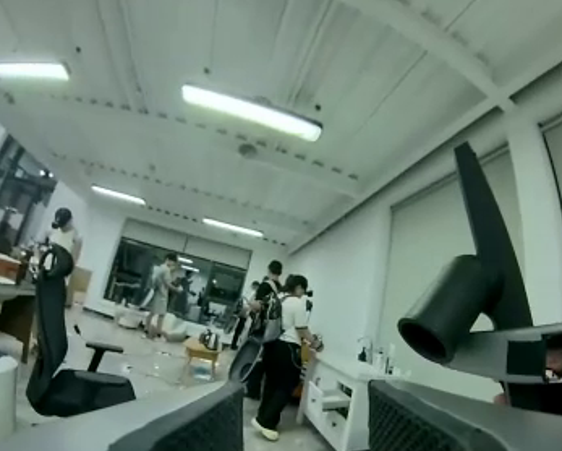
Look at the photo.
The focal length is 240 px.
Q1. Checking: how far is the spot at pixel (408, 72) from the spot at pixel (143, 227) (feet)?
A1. 17.6 ft

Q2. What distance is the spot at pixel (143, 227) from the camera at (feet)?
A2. 16.6 ft

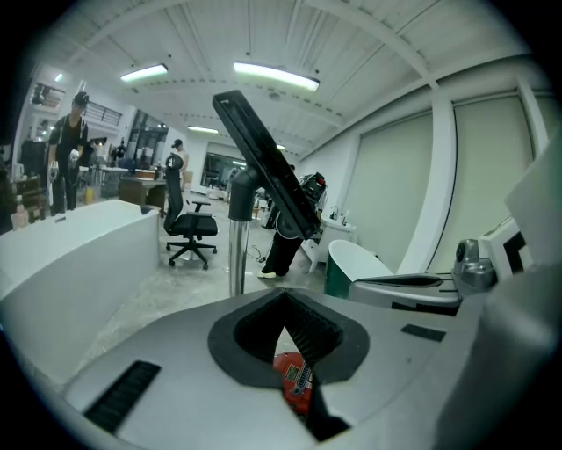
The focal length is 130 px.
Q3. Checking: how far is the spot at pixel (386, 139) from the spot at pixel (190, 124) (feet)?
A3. 18.6 ft

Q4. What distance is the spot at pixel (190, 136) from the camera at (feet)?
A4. 12.9 ft

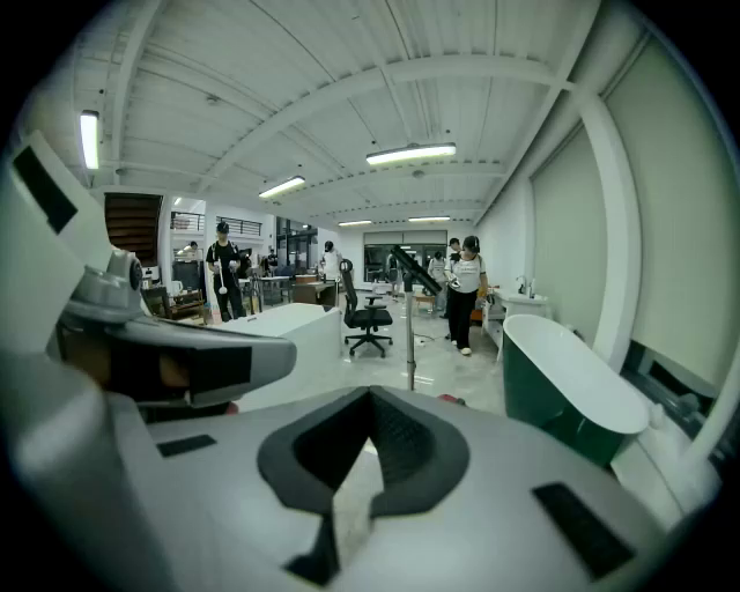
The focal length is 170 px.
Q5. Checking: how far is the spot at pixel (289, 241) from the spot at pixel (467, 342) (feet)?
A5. 17.7 ft

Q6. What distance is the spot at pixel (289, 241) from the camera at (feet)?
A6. 16.6 ft

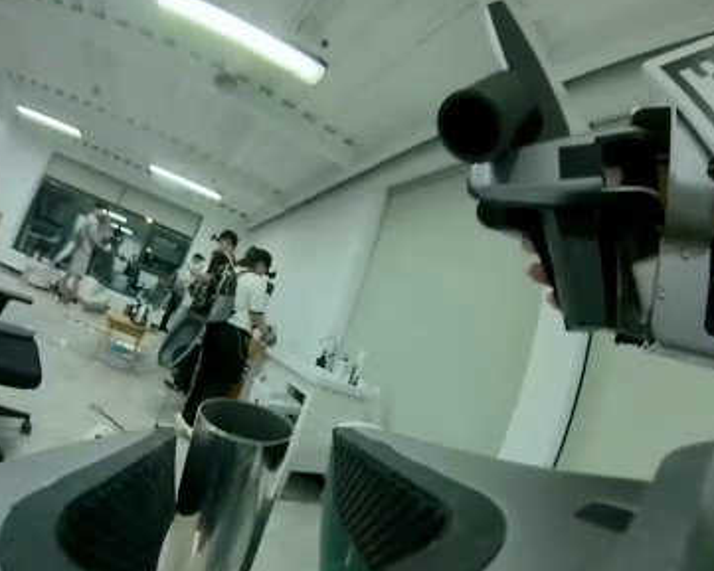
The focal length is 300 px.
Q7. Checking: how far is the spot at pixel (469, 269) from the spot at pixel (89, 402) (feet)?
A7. 8.7 ft

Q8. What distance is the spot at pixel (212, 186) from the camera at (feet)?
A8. 13.6 ft

